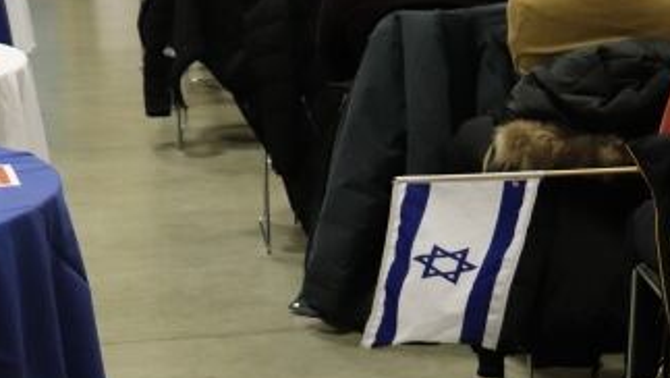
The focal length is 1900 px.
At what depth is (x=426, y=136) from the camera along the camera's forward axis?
420 cm

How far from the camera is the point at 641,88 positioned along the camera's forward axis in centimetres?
364

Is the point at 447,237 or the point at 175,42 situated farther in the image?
the point at 175,42

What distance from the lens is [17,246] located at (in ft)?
8.78

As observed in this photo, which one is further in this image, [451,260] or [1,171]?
[451,260]

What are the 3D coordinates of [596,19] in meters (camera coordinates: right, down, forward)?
(0.54, -0.35, 3.92)

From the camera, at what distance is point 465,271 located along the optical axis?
3.57 m

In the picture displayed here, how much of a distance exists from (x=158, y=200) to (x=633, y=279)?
117 inches

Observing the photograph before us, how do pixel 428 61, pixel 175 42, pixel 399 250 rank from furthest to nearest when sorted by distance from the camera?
pixel 175 42 > pixel 428 61 > pixel 399 250

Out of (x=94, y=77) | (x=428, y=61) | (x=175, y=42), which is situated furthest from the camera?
(x=94, y=77)

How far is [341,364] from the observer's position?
14.9 ft

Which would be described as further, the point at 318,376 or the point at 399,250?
the point at 318,376

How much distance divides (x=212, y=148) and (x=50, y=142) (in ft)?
2.03

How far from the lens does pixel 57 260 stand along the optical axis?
2.86 meters

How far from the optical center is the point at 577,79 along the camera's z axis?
144 inches

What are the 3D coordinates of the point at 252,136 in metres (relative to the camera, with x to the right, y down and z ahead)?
(-0.32, -0.21, 7.49)

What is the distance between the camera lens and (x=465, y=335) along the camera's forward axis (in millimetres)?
3596

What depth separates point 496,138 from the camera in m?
3.71

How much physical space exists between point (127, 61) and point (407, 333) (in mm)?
5937

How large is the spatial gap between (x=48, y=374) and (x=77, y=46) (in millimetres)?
7190

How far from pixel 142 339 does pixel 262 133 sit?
915 mm

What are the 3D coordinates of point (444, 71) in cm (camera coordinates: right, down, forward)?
(25, -26, 423)

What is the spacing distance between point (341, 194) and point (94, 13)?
7292mm
